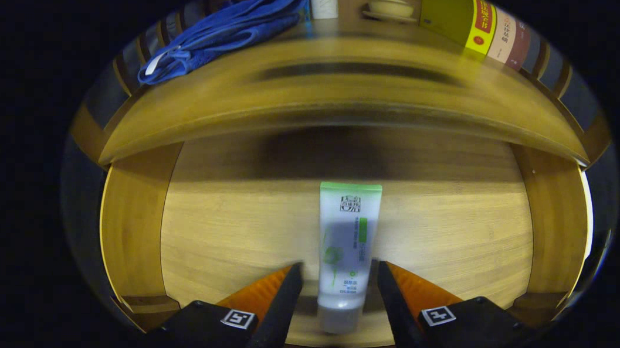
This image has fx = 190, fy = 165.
- Say the depth of the drawer at pixel (223,233).
Options: 60.3 cm | 16.4 cm | 31.5 cm
- 16.4 cm
- What is the depth value of the point at (281,261)?
Options: 10.2 cm | 14.5 cm
- 14.5 cm
- What depth does the camera see the point at (267,265) at?
Options: 29.6 cm | 7.1 cm | 14.5 cm
- 14.5 cm
